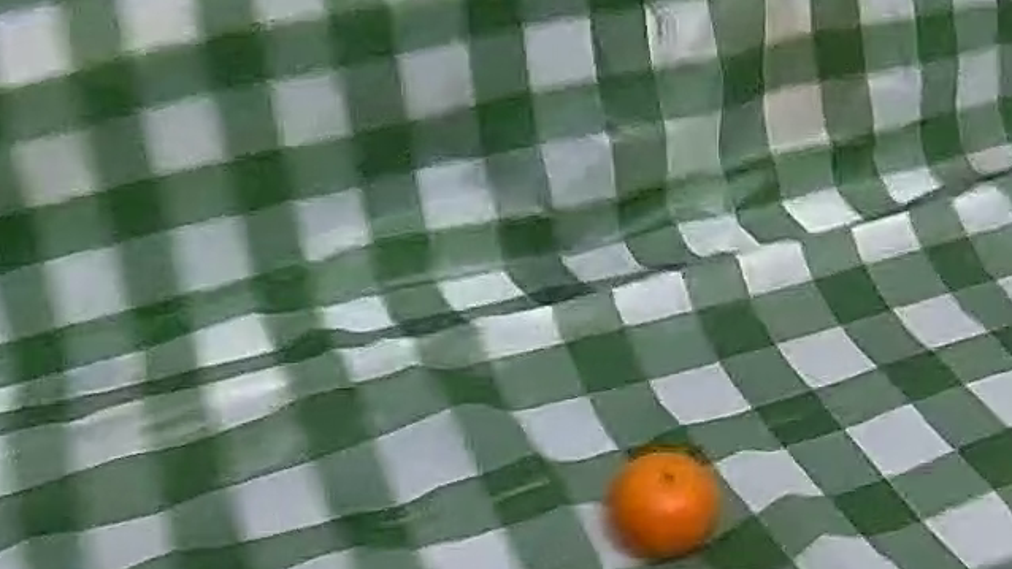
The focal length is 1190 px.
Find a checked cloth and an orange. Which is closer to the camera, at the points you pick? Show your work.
Checked cloth: at (229, 13), depth ≈ 49.9 cm
Orange: at (660, 506), depth ≈ 40.4 cm
Comparison: 40.4 < 49.9
Answer: orange
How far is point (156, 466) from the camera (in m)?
0.448
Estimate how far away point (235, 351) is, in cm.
51.3
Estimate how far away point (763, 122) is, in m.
0.591
